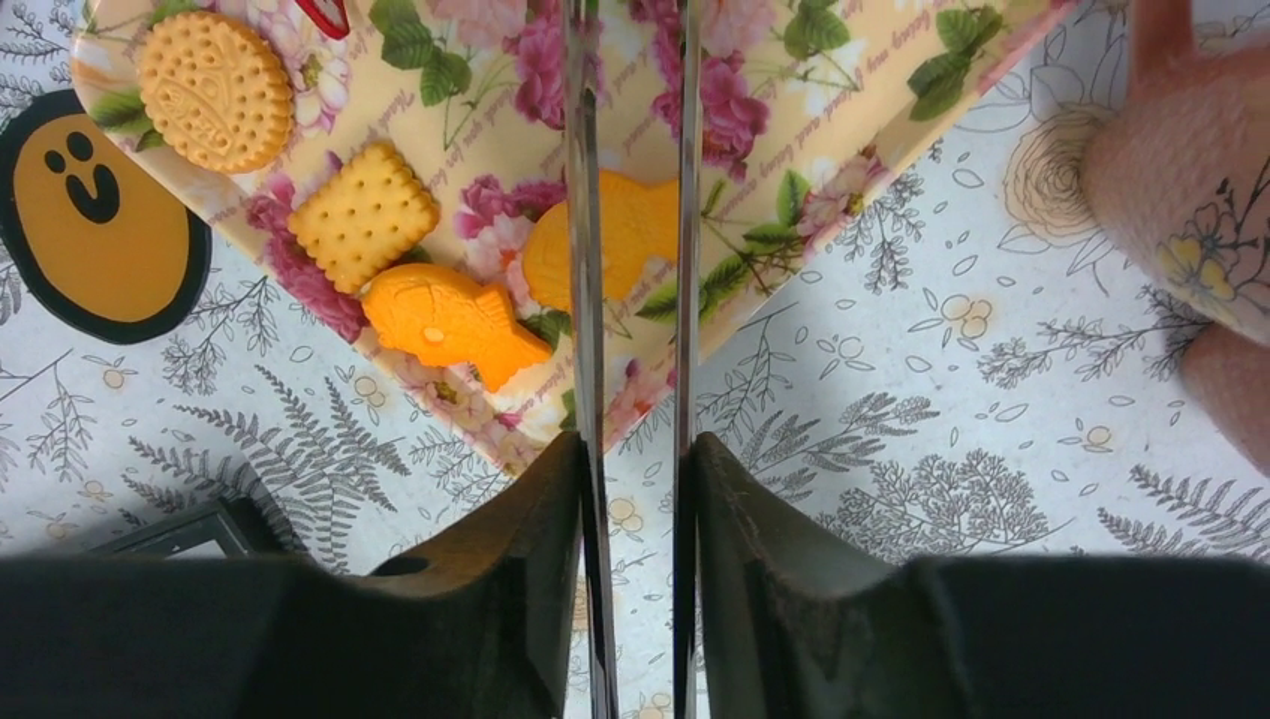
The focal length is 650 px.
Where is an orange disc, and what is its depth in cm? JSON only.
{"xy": [96, 208], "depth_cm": 23.2}
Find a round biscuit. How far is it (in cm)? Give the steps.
Location: (213, 92)
Endpoints: (140, 92), (292, 92)
Span in the image = 292 - 140 = 152 px
Real span ~ 4.9 cm
Depth = focal length * real span / span in the image = 650 * 4.9 / 152 = 21.0 cm
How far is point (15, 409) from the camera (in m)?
0.265
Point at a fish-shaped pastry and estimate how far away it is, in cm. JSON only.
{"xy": [629, 225], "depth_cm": 20.0}
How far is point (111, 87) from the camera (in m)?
0.207
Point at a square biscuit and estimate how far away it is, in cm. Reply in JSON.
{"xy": [363, 213], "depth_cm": 21.2}
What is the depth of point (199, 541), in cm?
25.3
